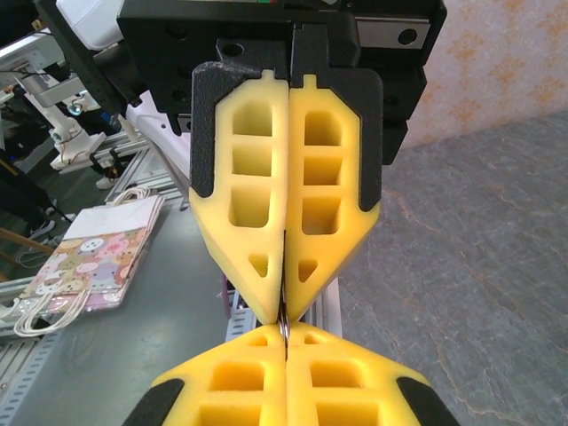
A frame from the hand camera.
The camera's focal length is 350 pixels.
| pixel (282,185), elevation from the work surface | 36.8 cm |
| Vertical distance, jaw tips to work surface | 33.5 cm |
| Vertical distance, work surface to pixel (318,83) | 38.1 cm |
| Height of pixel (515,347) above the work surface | 0.0 cm |
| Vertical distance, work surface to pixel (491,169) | 0.0 cm |
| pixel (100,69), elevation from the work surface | 35.9 cm |
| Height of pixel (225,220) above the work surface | 36.7 cm |
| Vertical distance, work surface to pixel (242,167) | 37.2 cm |
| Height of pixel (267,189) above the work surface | 36.8 cm |
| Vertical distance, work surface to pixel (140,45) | 40.2 cm |
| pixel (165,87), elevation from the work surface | 38.6 cm |
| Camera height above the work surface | 41.8 cm |
